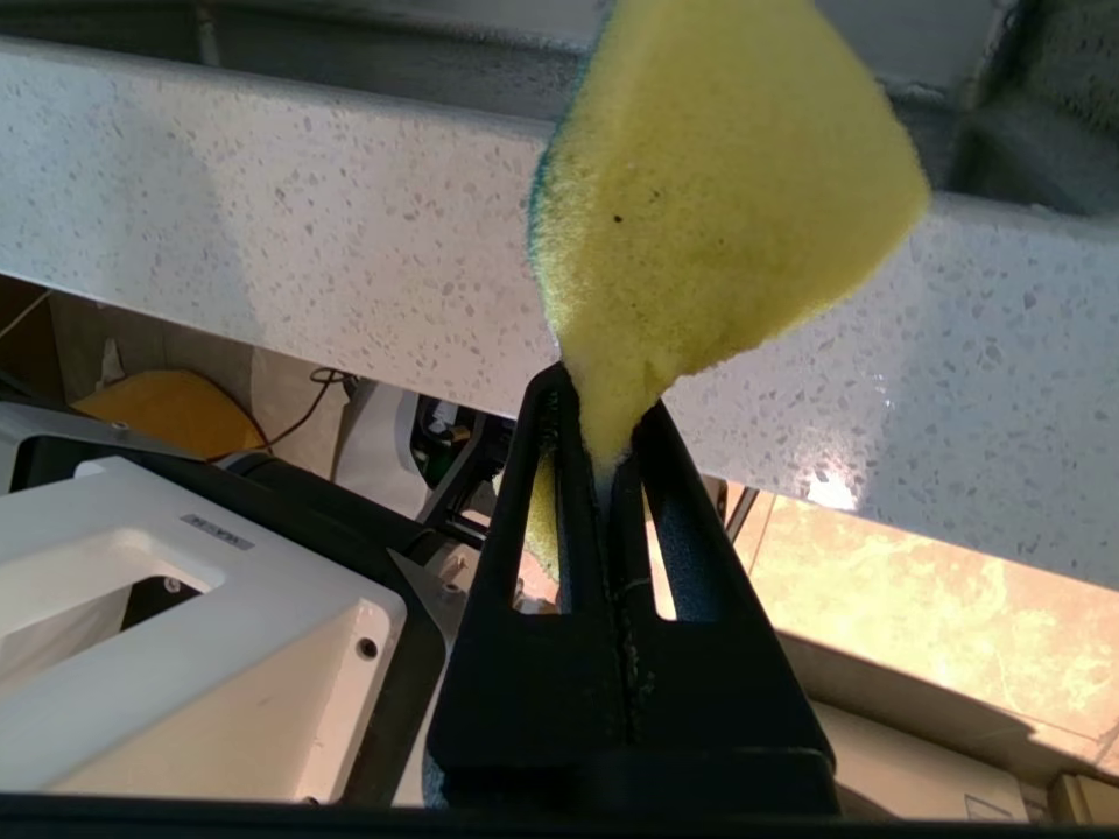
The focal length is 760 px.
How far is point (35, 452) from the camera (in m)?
0.435
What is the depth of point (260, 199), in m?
0.293
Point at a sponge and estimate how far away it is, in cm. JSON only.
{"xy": [715, 199], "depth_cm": 9.9}
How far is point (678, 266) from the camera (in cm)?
9.9
